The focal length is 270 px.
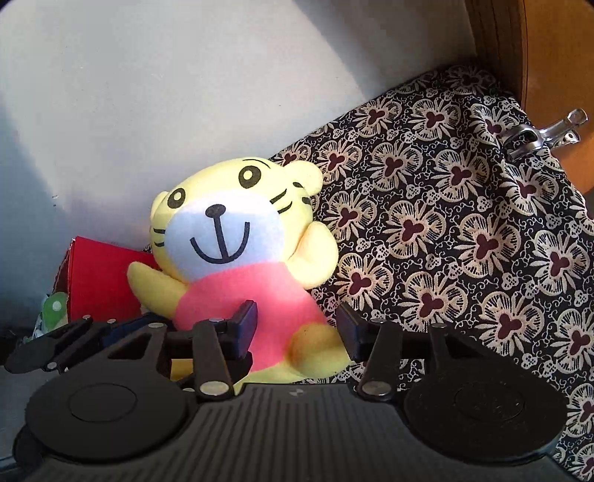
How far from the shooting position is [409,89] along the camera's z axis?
0.201 metres

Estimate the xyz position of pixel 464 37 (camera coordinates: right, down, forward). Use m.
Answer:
(0.139, -0.175, 0.156)

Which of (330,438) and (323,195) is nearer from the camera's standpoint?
(330,438)

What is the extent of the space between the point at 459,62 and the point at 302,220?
0.680 feet

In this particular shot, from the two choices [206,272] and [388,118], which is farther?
[388,118]

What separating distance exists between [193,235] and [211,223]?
15mm

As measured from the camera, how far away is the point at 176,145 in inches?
8.89

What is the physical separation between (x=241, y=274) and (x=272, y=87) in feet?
0.478

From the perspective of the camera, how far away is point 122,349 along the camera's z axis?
0.065 m

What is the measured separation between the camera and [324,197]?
0.210 m

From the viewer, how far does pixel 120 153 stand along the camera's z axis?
0.214m

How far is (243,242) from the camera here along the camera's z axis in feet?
0.558

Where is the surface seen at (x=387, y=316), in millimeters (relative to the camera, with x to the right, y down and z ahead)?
(51, 45, 157)

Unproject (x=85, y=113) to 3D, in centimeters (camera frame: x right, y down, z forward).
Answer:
(-18.2, -10.9, 16.1)

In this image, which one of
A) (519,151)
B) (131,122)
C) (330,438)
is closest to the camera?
(330,438)

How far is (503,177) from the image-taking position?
136 mm

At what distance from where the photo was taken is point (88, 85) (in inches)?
5.51

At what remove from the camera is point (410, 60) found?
18.4 centimetres

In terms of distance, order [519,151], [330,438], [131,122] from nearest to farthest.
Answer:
[330,438], [519,151], [131,122]

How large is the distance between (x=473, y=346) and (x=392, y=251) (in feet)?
0.335

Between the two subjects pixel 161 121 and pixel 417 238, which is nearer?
pixel 417 238

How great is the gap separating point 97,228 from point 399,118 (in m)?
0.396
